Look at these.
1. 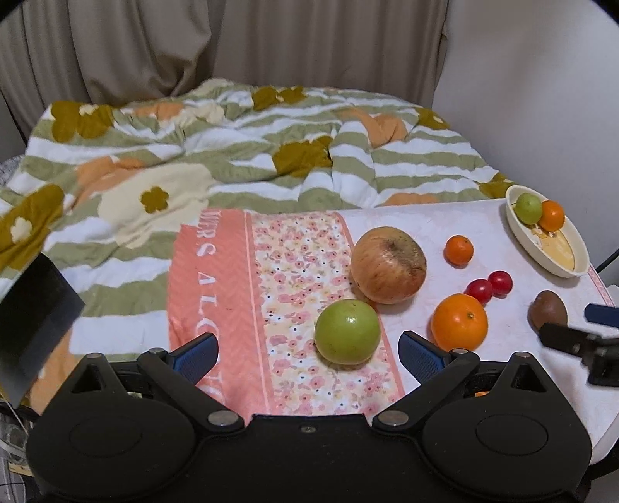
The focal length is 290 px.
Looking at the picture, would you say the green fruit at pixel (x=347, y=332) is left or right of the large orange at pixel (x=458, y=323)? Left
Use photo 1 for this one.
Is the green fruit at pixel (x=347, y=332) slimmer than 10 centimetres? Yes
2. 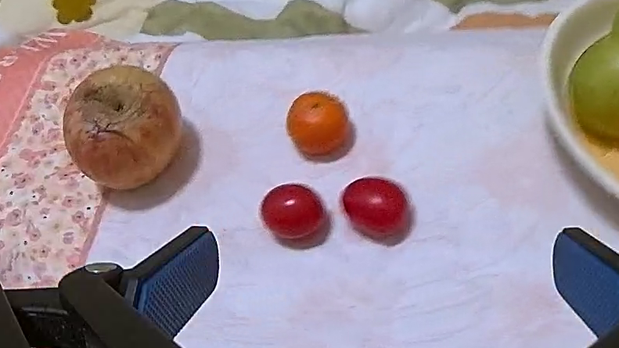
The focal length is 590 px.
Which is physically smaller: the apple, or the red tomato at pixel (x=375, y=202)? The red tomato
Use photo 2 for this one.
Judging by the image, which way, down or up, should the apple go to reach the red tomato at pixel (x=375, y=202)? Down
